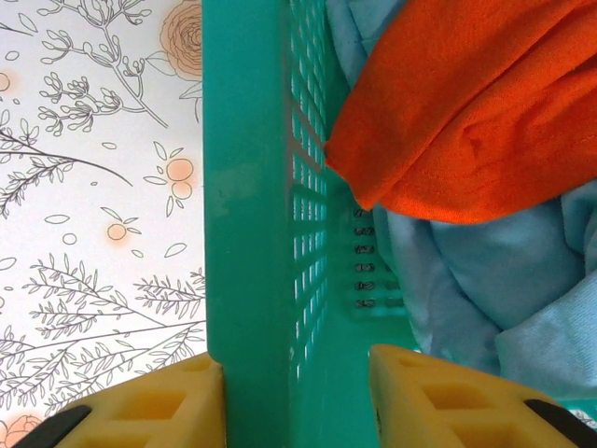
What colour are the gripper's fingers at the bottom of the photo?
Yellowish-brown
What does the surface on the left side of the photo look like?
It is a white surface printed with line-drawn leafy branches and some orange-pink flowers and dots.
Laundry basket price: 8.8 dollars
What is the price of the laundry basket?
8.8 dollars
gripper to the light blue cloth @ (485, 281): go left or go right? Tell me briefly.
Pretty sure it's right.
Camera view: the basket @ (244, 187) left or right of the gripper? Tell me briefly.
Left, I think.
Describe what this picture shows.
A gripper with yellowish fingers is at the rim of a green plastic basket holding orange-red and light blue fabric, next to a white surface with a plant pattern.
